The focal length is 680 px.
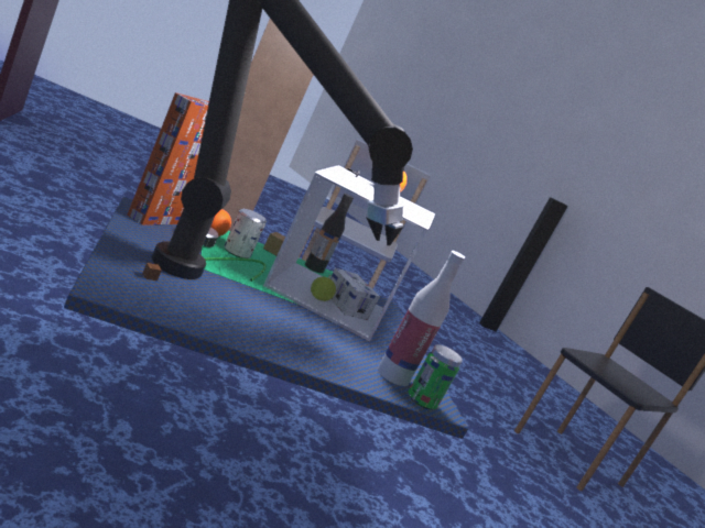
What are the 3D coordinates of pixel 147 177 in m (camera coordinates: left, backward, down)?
(0.485, -1.597, -0.204)

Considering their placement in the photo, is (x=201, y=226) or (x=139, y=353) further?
(x=139, y=353)

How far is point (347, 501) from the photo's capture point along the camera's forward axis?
2.046 m

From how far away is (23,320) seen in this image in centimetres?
214.8

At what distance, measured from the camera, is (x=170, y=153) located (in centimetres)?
156.6

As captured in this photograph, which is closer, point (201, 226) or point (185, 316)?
point (185, 316)

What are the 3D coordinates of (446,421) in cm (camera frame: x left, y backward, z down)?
(-19.1, -137.1, 32.1)

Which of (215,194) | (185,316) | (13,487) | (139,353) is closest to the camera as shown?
(185,316)

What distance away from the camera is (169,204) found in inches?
65.32

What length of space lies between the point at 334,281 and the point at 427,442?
118.5cm

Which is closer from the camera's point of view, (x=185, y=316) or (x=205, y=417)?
(x=185, y=316)

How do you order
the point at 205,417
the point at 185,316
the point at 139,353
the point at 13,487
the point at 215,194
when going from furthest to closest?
the point at 139,353, the point at 205,417, the point at 13,487, the point at 215,194, the point at 185,316

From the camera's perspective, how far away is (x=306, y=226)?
1736mm

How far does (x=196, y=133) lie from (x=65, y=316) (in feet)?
3.374

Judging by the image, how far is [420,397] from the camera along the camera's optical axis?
1369 millimetres

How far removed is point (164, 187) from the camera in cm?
161.1

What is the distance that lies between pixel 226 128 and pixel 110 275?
36.8 cm

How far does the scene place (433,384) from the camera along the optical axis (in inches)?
53.45

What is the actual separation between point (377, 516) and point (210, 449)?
541mm

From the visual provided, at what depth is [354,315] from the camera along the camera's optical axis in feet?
5.469

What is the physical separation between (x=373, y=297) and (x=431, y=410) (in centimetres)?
37.7

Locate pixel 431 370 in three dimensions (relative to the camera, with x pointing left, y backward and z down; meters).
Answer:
(-0.158, -1.357, 0.213)

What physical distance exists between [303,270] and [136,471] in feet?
2.222
